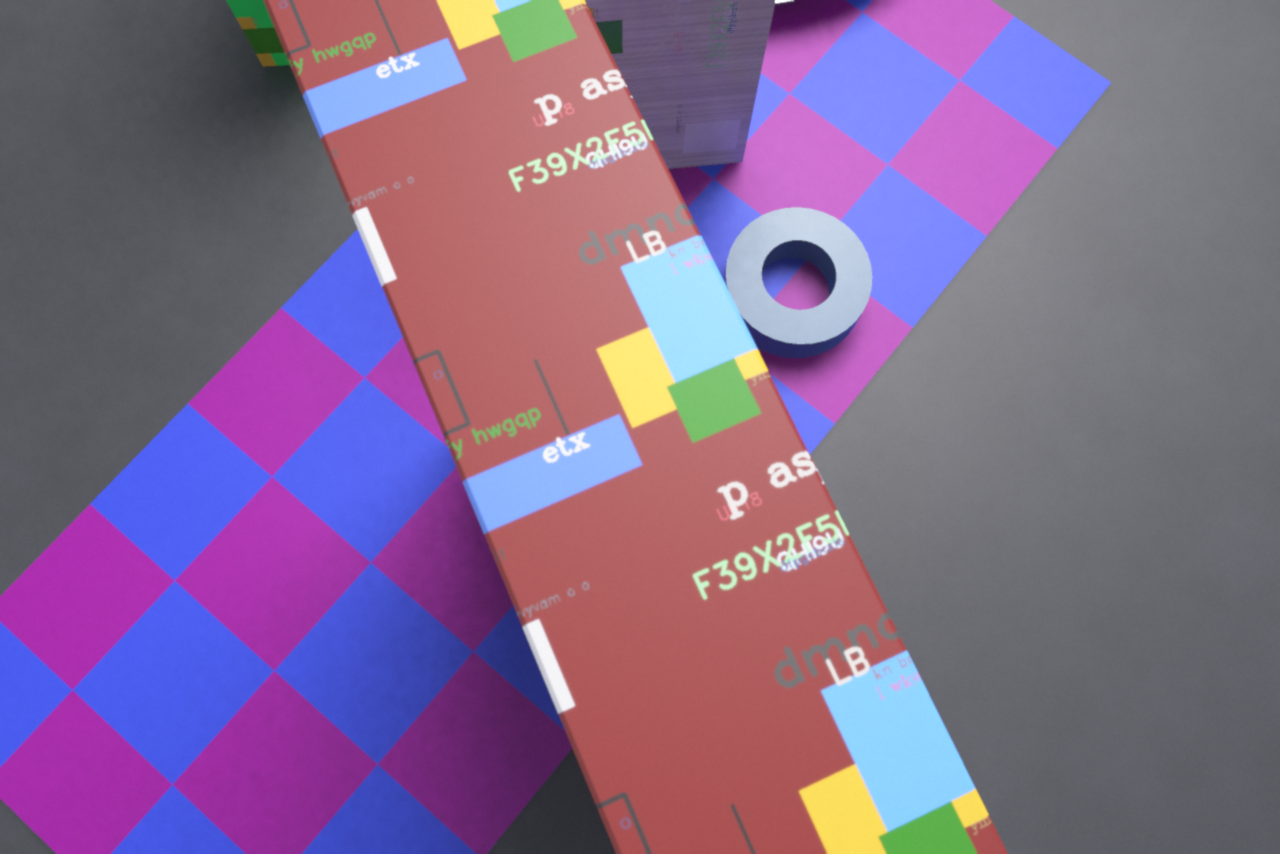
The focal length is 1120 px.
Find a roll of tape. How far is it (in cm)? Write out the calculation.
Position in the image: (811, 246)
Edge pixels: (768, 213), (834, 345)
Apparent size = √((834 - 768)² + (345 - 213)²) = 148 px
Physical size ≈ 6.5 cm
Distance from the camera = focal length · physical size / apparent size = 1120 · 6.5 / 148 = 49.2 cm
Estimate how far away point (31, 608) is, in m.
0.455
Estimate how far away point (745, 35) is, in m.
0.414
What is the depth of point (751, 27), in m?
0.409
